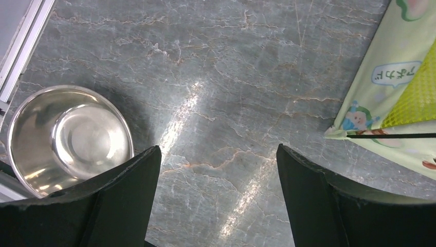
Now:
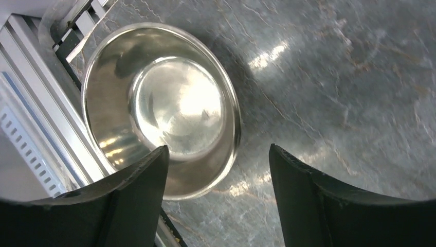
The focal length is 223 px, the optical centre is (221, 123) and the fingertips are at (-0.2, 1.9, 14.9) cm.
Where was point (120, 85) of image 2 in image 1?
[41, 131]
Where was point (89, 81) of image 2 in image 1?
[13, 134]
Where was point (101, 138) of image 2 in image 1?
[28, 172]
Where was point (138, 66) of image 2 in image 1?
[53, 116]
